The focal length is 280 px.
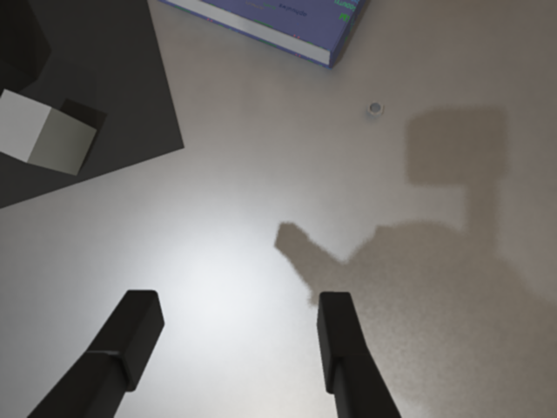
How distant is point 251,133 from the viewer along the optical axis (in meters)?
0.198

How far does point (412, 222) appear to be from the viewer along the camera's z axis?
0.179 meters

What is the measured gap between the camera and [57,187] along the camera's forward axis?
21.0 cm

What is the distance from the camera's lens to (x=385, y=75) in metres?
0.191

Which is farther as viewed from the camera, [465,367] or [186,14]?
[186,14]

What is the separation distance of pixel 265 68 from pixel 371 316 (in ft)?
0.597

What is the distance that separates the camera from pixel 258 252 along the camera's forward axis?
189mm

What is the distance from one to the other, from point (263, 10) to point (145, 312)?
19.2 centimetres

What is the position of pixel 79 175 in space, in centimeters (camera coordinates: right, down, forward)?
(-14.7, -2.5, 20.9)

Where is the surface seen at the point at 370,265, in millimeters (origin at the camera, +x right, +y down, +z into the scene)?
(58, 36, 180)

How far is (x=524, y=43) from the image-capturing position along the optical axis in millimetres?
182

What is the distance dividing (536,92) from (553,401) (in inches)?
7.25

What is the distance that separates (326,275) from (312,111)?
0.365ft

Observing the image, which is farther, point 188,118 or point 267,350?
point 188,118

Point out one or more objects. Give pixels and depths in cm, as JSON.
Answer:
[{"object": "block", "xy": [42, 134], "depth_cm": 17.5}]

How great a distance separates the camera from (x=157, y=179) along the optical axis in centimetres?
20.2

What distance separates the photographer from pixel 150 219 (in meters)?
0.200
